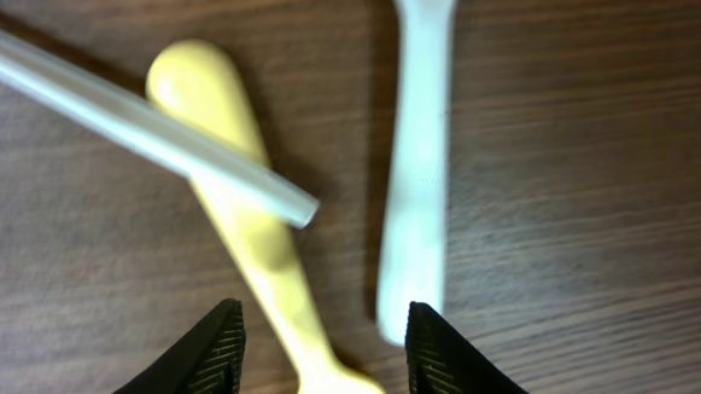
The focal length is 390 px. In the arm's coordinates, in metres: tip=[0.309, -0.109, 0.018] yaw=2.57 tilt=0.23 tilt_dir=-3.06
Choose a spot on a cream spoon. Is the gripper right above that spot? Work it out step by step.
Cream spoon: pixel (258, 231)
Going straight down, the gripper lands at: (307, 258)
Gap right in the image ~ -0.014 m
Gap up in the image ~ 0.015 m
Image right, in the arm's axes = (cos(yaw), sin(yaw)) = (cos(2.57), sin(2.57)) = (-0.841, 0.541)
Image up, in the arm's axes = (-sin(yaw), cos(yaw)) = (-0.541, -0.841)
Move = gap right * image right + gap up * image up = -0.014 * (-0.841, 0.541) + 0.015 * (-0.541, -0.841) = (0.004, -0.020) m
Goal = tip + move = (0.309, -0.109) + (0.004, -0.020) = (0.313, -0.129) m
Length of the move = sqrt(0.004**2 + (-0.020)**2) = 0.02040 m
Lined up (within 0.02 m)? 0.02040 >= 0.02, so no
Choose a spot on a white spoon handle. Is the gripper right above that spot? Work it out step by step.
White spoon handle: pixel (416, 201)
Going straight down, the gripper lands at: (307, 258)
Gap right in the image ~ 0.033 m
Gap up in the image ~ 0.019 m
Image right, in the arm's axes = (cos(yaw), sin(yaw)) = (cos(2.57), sin(2.57)) = (-0.841, 0.541)
Image up, in the arm's axes = (-sin(yaw), cos(yaw)) = (-0.541, -0.841)
Move = gap right * image right + gap up * image up = 0.033 * (-0.841, 0.541) + 0.019 * (-0.541, -0.841) = (-0.038, 0.002) m
Goal = tip + move = (0.309, -0.109) + (-0.038, 0.002) = (0.271, -0.107) m
Length of the move = sqrt((-0.038)**2 + 0.002**2) = 0.038 m
Lined up (within 0.02 m)? 0.038 >= 0.02, so no
